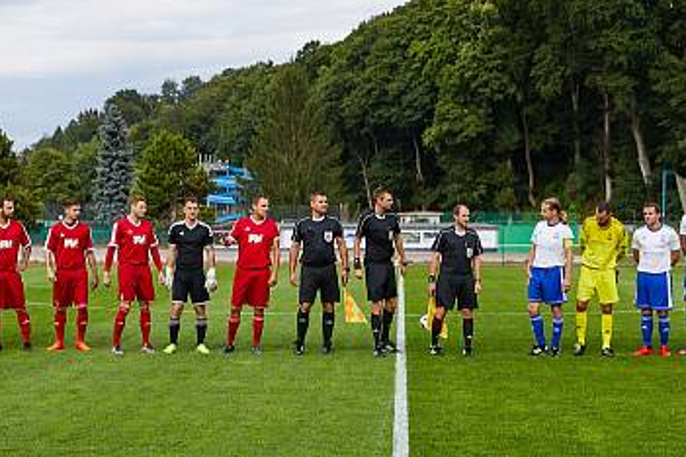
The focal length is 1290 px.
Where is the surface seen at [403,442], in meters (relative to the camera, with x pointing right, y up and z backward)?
(0.46, -1.62, -9.77)

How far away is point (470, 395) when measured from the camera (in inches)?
486

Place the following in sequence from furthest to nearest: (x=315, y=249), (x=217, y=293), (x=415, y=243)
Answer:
1. (x=415, y=243)
2. (x=217, y=293)
3. (x=315, y=249)

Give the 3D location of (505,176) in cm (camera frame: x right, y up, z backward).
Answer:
(1004, 320, -7992)

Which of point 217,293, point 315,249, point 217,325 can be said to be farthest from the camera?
point 217,293

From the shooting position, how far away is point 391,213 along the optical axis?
54.2ft

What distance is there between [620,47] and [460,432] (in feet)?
209

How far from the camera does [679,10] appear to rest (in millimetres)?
73776

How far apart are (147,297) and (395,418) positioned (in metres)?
5.85

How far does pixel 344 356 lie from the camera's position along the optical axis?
51.6ft

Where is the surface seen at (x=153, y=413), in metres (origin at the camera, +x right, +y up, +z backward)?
(-1.66, -1.61, -11.26)

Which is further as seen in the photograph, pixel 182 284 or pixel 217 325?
pixel 217 325

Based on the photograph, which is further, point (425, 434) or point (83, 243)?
point (83, 243)

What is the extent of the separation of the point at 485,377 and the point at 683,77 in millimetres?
59568

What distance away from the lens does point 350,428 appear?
34.2 feet

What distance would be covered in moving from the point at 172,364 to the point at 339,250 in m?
2.63

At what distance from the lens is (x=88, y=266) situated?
53.3 ft

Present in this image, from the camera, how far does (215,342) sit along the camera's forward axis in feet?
57.4

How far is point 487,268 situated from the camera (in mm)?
43773

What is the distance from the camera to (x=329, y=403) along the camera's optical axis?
11.8 m

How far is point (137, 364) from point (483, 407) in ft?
16.3

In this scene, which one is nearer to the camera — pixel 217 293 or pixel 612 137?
pixel 217 293

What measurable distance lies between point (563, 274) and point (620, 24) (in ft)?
191
